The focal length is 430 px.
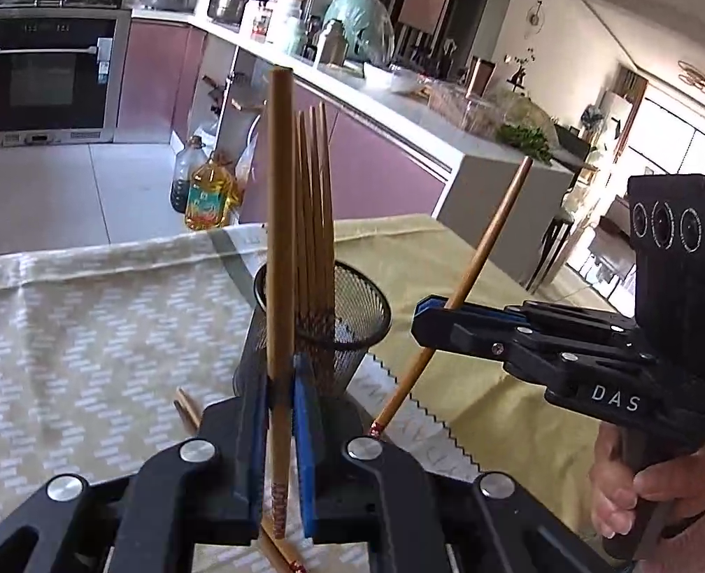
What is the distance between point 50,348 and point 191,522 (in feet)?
0.885

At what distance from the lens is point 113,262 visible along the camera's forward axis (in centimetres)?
33.7

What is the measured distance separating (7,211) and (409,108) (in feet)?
5.262

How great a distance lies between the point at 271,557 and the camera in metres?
0.213

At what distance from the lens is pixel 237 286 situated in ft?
1.292

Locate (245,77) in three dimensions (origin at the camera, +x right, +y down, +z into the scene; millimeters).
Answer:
(-420, -862, 1588)

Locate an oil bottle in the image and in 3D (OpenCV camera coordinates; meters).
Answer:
(207, 199), at (-0.576, -0.350, 1.632)

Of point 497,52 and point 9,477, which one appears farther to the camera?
point 497,52

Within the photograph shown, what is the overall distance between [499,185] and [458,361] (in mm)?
640

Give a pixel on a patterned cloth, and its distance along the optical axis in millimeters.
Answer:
[50,363], 248 millimeters

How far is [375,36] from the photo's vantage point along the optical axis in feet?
5.154

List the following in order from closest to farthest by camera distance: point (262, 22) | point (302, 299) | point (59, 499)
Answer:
point (59, 499) → point (302, 299) → point (262, 22)

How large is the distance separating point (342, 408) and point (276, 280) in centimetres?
3.6

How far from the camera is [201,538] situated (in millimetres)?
67

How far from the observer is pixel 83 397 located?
24.4 centimetres

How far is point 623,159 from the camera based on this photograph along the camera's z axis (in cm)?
564.0

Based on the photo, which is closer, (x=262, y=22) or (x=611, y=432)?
(x=611, y=432)

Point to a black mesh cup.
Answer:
[348,324]

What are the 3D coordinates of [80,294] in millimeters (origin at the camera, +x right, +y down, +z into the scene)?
(-221, 10, 304)

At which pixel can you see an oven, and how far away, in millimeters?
(43,76), 1587 millimeters

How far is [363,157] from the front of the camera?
1041mm
